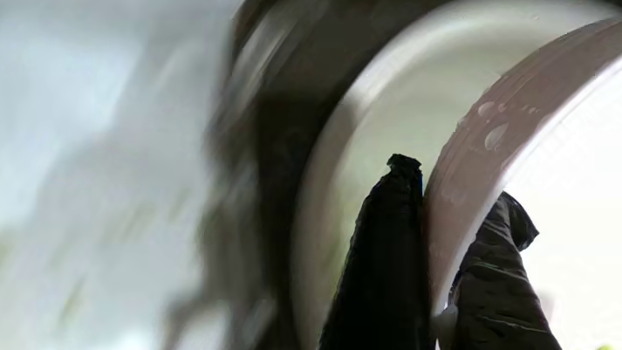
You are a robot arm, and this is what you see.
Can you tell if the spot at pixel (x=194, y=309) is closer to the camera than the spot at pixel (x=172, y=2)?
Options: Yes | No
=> Yes
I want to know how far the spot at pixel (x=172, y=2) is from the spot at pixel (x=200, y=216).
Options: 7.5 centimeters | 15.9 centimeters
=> 15.9 centimeters
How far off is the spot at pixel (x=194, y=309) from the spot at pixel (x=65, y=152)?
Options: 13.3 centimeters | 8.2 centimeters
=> 13.3 centimeters
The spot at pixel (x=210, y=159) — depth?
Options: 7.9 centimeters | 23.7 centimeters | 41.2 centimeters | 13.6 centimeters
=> 41.2 centimeters
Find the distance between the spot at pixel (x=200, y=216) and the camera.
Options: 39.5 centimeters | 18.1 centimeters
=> 39.5 centimeters
